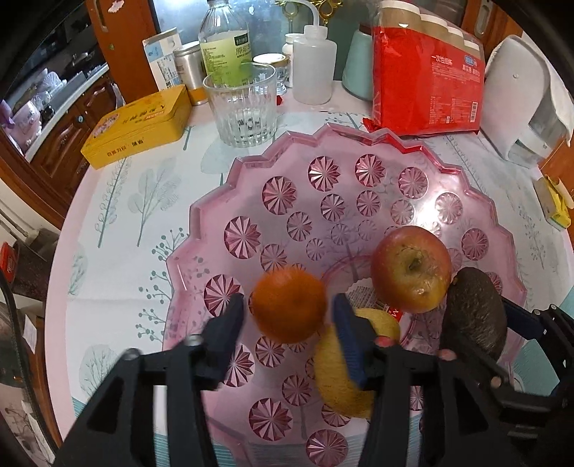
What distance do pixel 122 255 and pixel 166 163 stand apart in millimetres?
130

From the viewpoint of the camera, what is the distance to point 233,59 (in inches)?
8.67

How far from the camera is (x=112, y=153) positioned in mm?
240

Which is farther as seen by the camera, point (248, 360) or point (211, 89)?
point (211, 89)

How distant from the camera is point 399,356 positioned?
0.214 ft

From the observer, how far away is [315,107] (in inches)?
11.23

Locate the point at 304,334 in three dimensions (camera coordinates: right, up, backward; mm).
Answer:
(9, -44, -102)

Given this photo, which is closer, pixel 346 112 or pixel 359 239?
pixel 359 239

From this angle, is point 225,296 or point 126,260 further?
point 126,260

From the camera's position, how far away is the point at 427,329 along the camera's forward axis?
157 millimetres

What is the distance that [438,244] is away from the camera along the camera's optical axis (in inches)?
5.15

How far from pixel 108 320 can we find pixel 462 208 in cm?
36.4

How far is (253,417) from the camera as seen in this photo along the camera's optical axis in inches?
3.82

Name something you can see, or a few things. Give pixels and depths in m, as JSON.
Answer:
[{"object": "pink tray", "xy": [201, 223], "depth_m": 0.131}]

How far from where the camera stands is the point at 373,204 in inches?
7.34

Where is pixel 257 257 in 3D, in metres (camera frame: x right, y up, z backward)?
(-0.020, -0.010, -0.157)

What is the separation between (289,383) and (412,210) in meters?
0.177

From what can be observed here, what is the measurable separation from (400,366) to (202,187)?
234 millimetres
